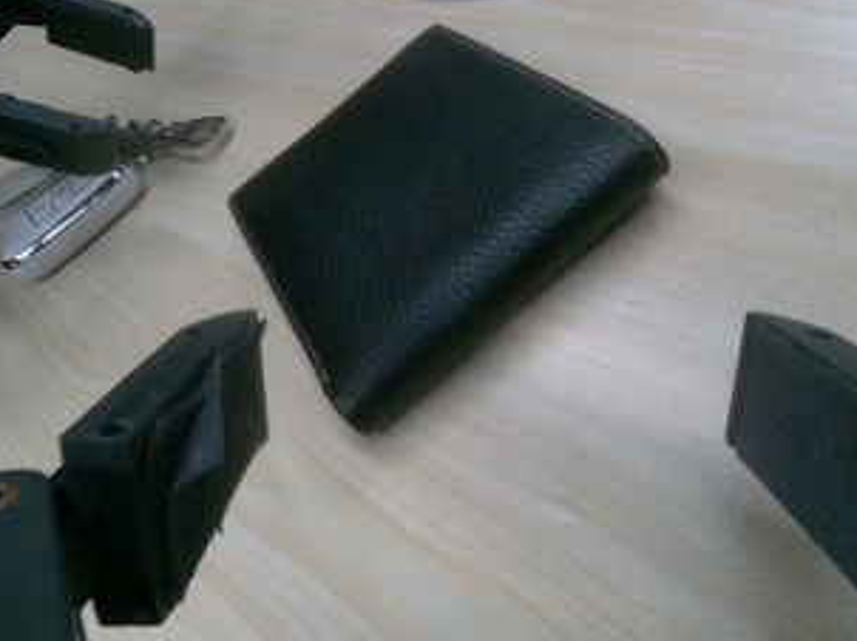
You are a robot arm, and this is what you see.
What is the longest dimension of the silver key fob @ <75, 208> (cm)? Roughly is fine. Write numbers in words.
Six centimetres

